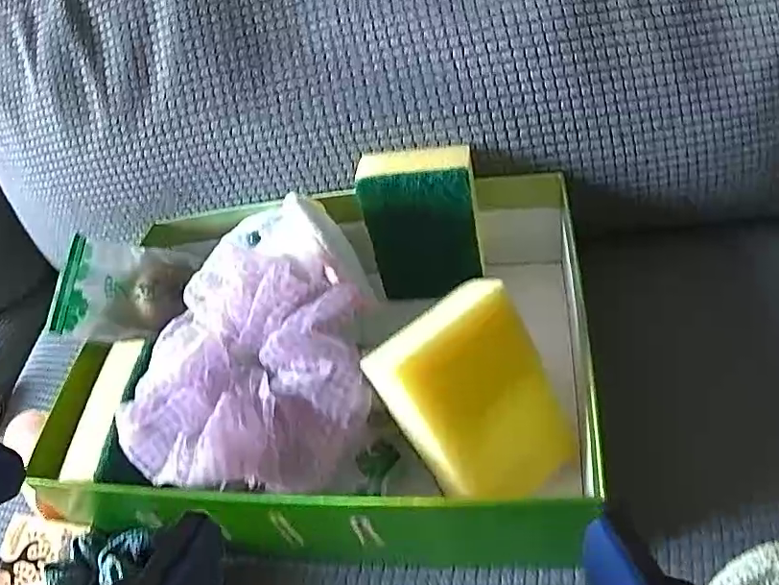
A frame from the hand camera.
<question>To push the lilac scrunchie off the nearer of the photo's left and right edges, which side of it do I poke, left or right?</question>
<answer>right</answer>
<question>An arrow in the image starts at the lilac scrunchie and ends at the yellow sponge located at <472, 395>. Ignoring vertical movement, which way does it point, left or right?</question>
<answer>right</answer>
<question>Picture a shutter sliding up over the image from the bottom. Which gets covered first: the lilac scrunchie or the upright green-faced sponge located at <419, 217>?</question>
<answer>the lilac scrunchie</answer>
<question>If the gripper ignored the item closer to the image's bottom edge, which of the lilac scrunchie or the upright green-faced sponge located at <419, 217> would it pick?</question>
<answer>the upright green-faced sponge</answer>
